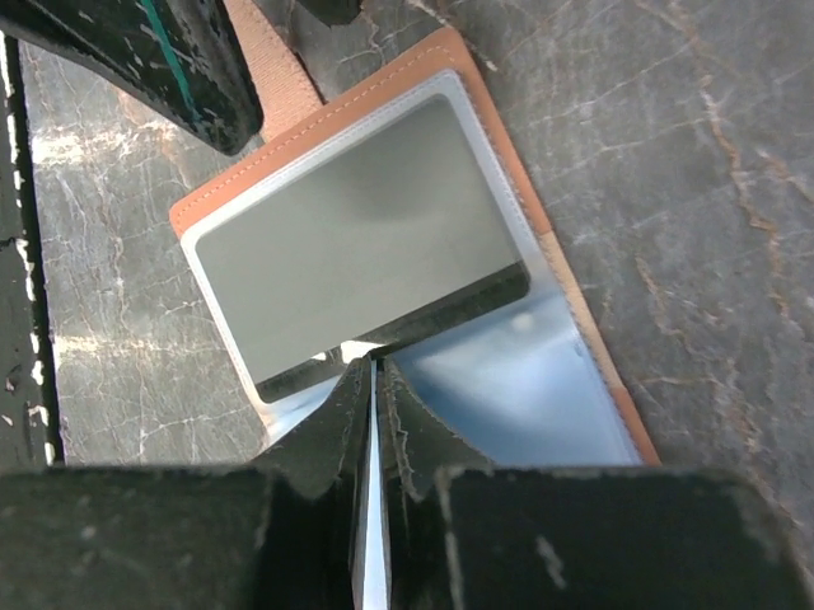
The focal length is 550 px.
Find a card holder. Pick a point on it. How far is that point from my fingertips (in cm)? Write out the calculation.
Where the fingertips would meet: pixel (373, 368), depth ≈ 15.0 cm
Card holder: pixel (368, 240), depth ≈ 15.2 cm
Ahead = object depth - fingertip depth = 15.2 - 15.0 = 0.2 cm
Right of the fingertips ≈ -0.1 cm
Down from the fingertips ≈ -3.5 cm
Distance = √(ahead² + right² + down²) = √(0.2² + (-0.1)² + (-3.5)²) = 3.5 cm
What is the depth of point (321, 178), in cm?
15.5
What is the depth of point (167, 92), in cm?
9.6
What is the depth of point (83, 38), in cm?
9.3
